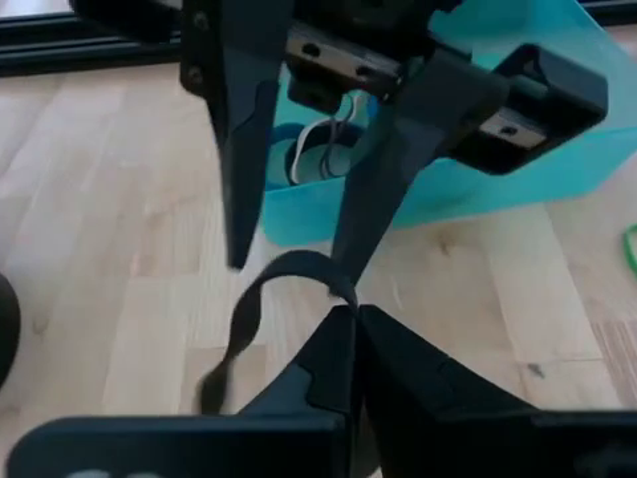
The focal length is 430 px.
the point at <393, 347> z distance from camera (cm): 8.0
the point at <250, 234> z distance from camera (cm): 11.5
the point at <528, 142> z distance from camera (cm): 16.7
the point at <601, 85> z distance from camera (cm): 14.2
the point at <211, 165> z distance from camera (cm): 33.3
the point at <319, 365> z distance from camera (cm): 7.2
